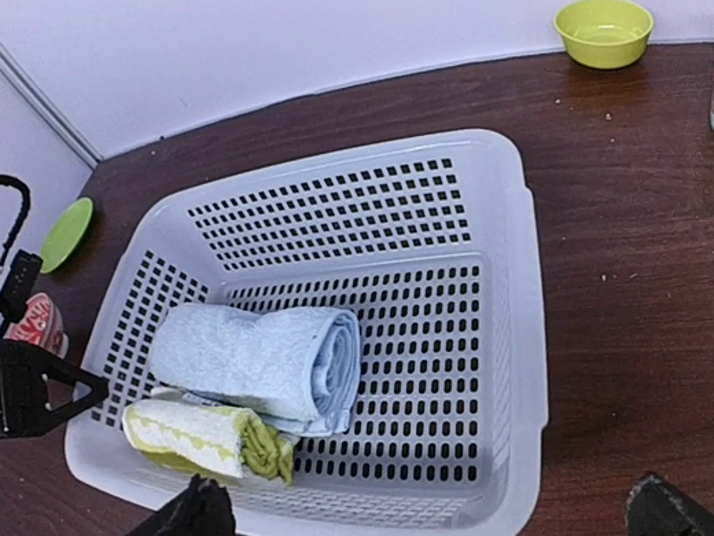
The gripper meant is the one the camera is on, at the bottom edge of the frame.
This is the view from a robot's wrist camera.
Query: Align with the towel seen at 286,366: left or right? Use a full sentence.
Result: In this image, the towel seen at 286,366 sits on the gripper's left.
Query: How much approach distance remains between the fingertips and the towel seen at 286,366? Use a full sentence.
Result: The along-axis distance from the fingertips to the towel seen at 286,366 works out to 18.9 cm.
